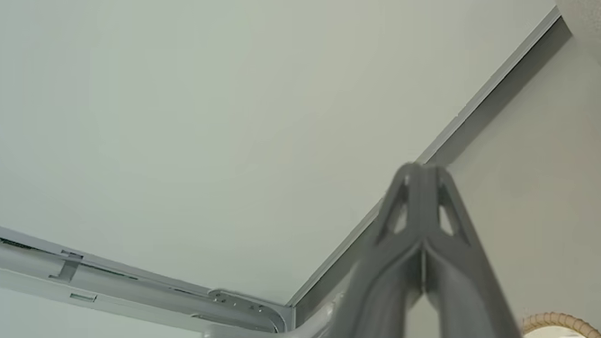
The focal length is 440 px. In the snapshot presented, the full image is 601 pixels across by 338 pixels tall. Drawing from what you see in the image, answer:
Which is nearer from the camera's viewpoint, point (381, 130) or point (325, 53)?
point (325, 53)

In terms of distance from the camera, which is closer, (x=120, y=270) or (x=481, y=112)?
(x=481, y=112)

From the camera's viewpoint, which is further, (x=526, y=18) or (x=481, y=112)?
(x=481, y=112)

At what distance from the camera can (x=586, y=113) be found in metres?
0.573

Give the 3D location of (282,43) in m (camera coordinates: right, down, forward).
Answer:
(-0.025, -0.184, 0.660)

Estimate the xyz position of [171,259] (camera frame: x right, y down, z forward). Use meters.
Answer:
(-0.235, 0.170, 0.924)

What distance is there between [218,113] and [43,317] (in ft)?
1.282

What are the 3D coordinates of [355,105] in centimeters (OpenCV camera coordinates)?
(9.0, -10.4, 72.4)

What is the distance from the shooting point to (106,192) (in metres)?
0.820

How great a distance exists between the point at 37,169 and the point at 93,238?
0.161 metres

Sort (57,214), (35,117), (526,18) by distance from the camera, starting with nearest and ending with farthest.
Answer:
(526,18) → (35,117) → (57,214)

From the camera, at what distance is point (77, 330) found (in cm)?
76.3

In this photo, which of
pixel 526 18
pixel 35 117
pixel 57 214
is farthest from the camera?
pixel 57 214

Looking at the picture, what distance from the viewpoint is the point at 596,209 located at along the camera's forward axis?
50.7 cm

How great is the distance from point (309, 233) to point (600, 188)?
0.543m

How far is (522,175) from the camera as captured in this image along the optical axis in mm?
643

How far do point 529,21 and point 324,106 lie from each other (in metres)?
0.357

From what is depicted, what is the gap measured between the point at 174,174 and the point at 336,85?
12.30 inches

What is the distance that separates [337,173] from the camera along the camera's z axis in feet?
2.652

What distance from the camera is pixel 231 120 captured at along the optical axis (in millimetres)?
740

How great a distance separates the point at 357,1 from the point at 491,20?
21.2 centimetres

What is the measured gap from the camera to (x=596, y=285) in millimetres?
471

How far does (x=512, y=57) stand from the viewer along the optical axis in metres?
0.666
